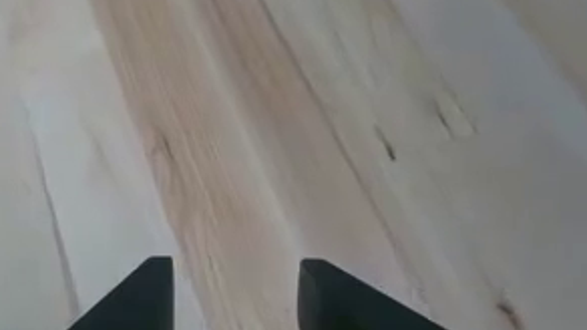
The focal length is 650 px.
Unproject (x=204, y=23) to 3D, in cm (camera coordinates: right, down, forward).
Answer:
(-4.3, -6.7, 30.6)

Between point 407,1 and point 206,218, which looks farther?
point 407,1

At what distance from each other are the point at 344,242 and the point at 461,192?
51 mm

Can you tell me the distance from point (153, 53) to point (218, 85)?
3.6cm

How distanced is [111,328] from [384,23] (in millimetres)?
256

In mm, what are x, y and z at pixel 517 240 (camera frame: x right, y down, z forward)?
(81, 28, 261)

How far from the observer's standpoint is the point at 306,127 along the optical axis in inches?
11.07

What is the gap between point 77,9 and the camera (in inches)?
12.16

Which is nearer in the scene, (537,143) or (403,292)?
(403,292)

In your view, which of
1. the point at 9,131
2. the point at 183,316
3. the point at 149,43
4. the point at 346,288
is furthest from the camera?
the point at 149,43

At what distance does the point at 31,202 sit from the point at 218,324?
9.4cm

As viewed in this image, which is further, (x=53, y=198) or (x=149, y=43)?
(x=149, y=43)

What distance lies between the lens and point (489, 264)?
0.839ft

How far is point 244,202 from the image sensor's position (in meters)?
0.264

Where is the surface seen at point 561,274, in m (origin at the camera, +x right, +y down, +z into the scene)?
(0.094, 0.040, 0.255)

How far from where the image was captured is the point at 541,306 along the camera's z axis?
24.9 cm

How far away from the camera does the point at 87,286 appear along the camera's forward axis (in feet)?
0.797

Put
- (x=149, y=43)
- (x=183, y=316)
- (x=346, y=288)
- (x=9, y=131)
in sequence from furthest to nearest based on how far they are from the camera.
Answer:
1. (x=149, y=43)
2. (x=9, y=131)
3. (x=183, y=316)
4. (x=346, y=288)

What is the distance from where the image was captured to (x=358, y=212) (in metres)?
0.263

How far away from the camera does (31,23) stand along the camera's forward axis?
30.4 cm

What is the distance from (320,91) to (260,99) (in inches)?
1.03

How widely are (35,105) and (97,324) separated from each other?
0.230 meters

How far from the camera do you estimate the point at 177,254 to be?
251 mm
